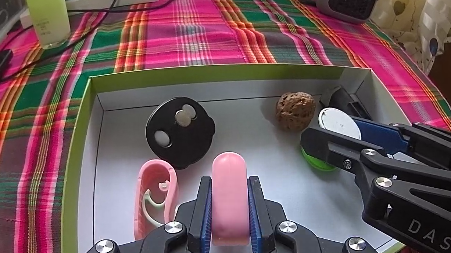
Suppose I flip the picture like a mirror. Where does the brown walnut seen at [294, 110] land relative to the black round disc seen at [180, 132]: right or left?
Answer:
left
Which way would a fan aimed from the brown walnut seen at [294, 110] at the black round disc seen at [180, 132] push the air, right or left as seen by the camera?
Answer:
left
